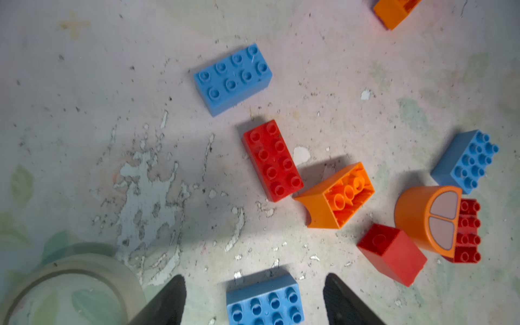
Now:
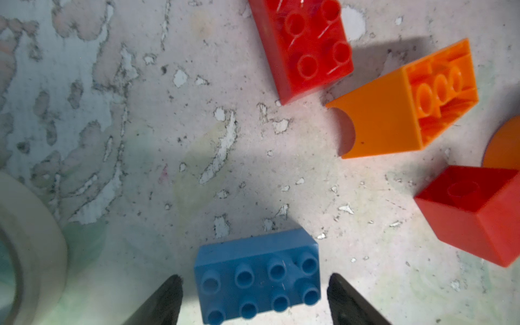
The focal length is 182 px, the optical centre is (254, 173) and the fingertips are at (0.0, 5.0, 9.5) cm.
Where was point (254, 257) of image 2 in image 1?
[261, 296]
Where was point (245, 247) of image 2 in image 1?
[254, 290]
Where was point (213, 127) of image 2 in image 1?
[231, 218]
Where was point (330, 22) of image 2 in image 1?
[287, 169]
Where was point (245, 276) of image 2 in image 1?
[257, 309]
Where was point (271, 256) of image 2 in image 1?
[271, 294]
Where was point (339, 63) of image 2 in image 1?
[295, 187]
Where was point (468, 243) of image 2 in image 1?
[389, 273]
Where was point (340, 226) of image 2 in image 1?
[313, 269]
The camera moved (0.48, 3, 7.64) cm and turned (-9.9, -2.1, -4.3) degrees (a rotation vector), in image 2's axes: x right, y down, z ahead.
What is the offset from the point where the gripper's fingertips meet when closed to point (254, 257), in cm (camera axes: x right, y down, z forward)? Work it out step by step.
Same point in image 1: (261, 296)
Lens distortion: small
Without the rotation = (261, 296) rotated by (9.9, 2.1, 4.3) degrees = (259, 255)
Disparity in x = 259 − 254 = 5 px, too small to triangulate
Depth ≈ 8.7 cm
Right of the camera ≈ 0.0 cm
Down from the camera ≈ 3.7 cm
Offset = (right, down, depth) − fingertips = (0.0, 3.7, 8.7) − (0.0, 5.0, 9.5) = (0.0, -1.3, -0.8) cm
Between the fingers? maybe
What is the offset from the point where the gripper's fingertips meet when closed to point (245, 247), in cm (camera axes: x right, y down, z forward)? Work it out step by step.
Same point in image 1: (254, 290)
Lens distortion: small
Without the rotation = (254, 290) rotated by (9.9, 2.1, 4.3) degrees = (253, 250)
Disparity in x = 253 − 245 = 8 px, too small to triangulate
Depth ≈ 9.4 cm
Right of the camera ≈ -0.4 cm
Down from the camera ≈ 3.6 cm
Offset = (right, down, depth) − fingertips = (-0.4, 3.6, 9.4) − (0.0, 5.0, 9.5) = (-0.4, -1.4, -0.1) cm
Between the fingers? maybe
